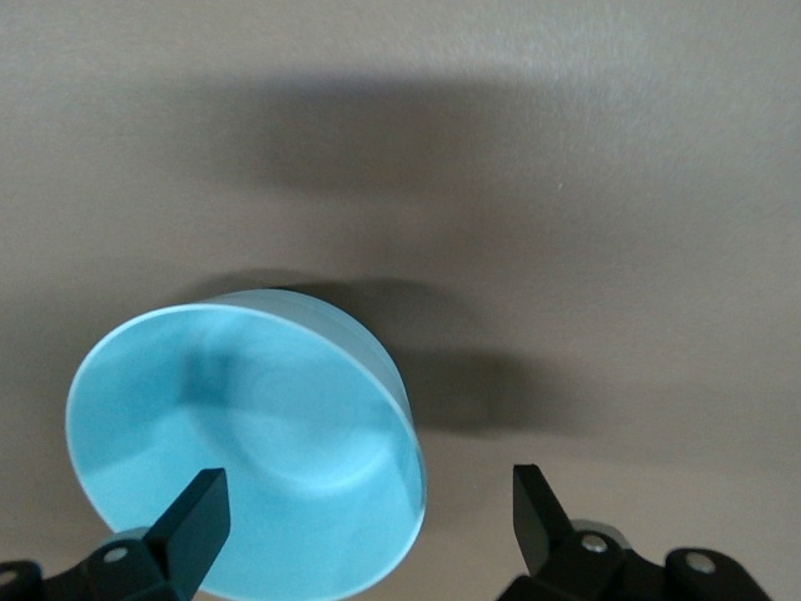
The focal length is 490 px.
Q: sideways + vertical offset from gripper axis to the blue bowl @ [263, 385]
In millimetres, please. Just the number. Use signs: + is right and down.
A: -47, -21
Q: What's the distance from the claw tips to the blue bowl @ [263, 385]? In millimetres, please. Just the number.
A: 64
